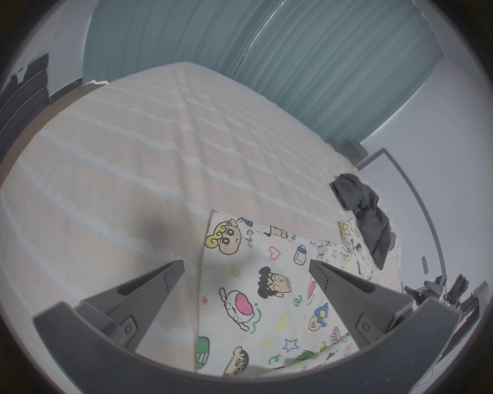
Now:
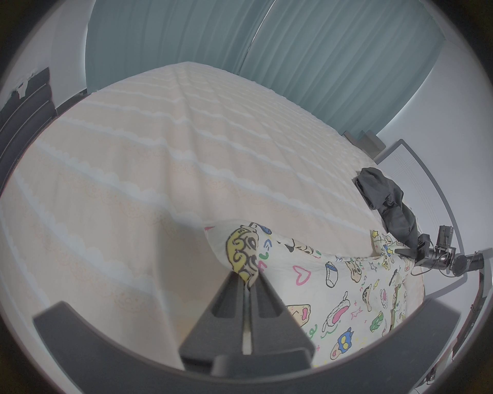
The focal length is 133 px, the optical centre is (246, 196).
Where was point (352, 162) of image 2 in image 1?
[332, 168]
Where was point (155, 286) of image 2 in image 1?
[171, 256]
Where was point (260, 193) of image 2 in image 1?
[247, 191]
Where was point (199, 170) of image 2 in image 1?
[201, 172]
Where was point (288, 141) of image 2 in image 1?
[273, 148]
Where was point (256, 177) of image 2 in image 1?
[244, 178]
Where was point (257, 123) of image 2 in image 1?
[248, 131]
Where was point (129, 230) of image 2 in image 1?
[149, 215]
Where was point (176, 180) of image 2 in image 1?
[184, 179]
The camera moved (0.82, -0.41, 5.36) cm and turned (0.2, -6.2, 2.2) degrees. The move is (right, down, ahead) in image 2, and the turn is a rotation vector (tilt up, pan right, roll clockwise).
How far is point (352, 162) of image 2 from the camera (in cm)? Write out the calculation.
In image 1: (332, 168)
Lens distortion: too large to triangulate
Depth by eye ≈ 55.6 cm
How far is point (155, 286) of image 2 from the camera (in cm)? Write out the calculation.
In image 1: (171, 256)
Lens distortion: too large to triangulate
Depth by eye ≈ 8.4 cm
